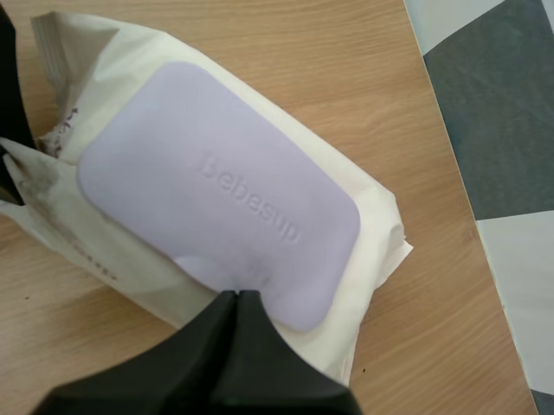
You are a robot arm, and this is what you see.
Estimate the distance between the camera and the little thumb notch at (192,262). 11.0 centimetres
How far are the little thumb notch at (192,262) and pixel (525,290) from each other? 28.7 centimetres
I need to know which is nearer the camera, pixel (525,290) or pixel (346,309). pixel (346,309)
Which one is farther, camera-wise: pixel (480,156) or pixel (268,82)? pixel (480,156)
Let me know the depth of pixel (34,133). 17.8 centimetres
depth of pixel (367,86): 26.8 centimetres
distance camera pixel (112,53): 12.1 centimetres
